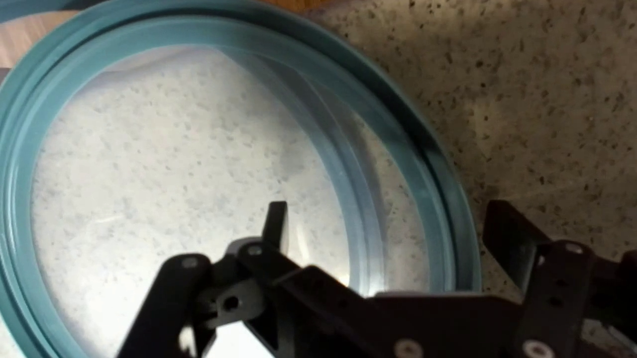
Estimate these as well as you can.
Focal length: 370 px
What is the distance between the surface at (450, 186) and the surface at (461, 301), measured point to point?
8.1 centimetres.
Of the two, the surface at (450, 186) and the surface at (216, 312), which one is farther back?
The surface at (450, 186).
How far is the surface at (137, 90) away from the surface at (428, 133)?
14.5 centimetres.
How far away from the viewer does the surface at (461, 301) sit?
9.6 centimetres.
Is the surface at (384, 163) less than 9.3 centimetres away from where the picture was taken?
No.
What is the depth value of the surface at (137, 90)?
18.5 centimetres.
